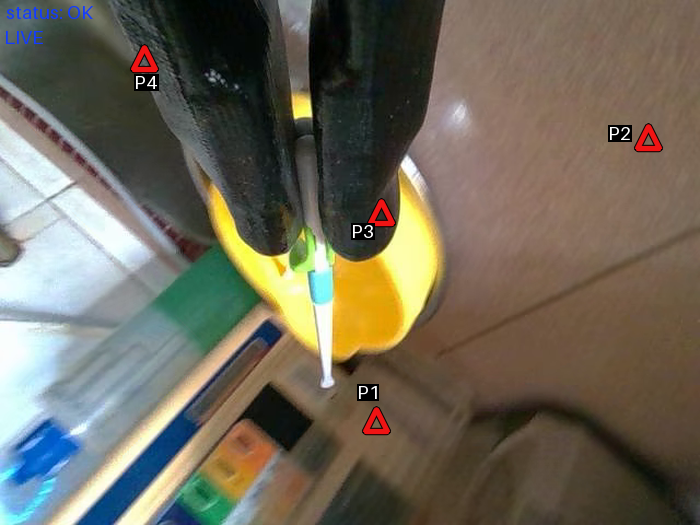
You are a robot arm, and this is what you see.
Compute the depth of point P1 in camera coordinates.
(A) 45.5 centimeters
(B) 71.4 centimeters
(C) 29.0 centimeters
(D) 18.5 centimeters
(C)
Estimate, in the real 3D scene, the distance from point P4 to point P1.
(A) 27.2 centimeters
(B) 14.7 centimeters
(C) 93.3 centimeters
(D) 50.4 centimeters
(A)
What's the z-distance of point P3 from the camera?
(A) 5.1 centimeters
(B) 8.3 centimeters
(B)
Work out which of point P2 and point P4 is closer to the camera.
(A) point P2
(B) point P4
(B)
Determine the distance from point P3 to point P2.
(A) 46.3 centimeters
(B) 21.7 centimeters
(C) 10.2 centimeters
(C)
